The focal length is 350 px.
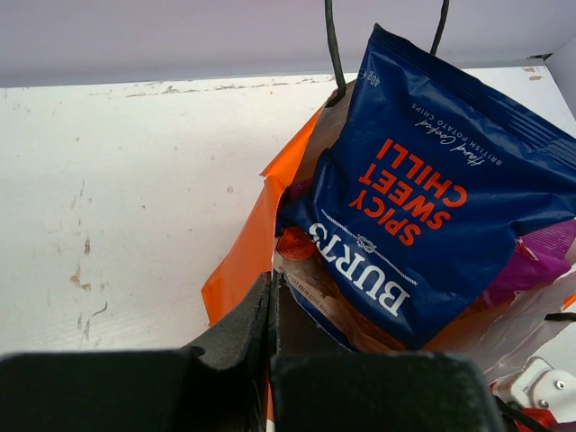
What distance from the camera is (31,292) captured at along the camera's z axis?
334mm

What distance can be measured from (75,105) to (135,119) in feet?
0.222

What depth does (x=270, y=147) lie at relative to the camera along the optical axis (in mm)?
449

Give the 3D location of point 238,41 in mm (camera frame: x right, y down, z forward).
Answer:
(-70, -223, 439)

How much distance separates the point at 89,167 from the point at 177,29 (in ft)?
0.611

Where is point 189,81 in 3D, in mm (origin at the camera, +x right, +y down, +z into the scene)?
(-135, -178, 452)

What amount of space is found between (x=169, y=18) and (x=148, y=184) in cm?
18.3

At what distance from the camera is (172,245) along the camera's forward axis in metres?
0.380

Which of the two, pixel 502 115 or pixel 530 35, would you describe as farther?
pixel 530 35

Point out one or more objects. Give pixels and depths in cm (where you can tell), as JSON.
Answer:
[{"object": "brownish packet", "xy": [361, 319]}, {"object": "blue bag", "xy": [423, 198], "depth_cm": 19.2}, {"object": "purple bag", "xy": [540, 261], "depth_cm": 19.1}]

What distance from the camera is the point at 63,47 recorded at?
1.248ft

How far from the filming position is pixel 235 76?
0.474 m

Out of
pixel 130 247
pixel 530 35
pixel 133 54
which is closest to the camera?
pixel 130 247

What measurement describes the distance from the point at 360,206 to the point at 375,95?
0.200 ft

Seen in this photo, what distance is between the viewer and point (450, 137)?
176 millimetres

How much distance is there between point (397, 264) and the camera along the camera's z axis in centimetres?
20.1

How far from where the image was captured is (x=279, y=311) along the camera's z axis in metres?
0.099
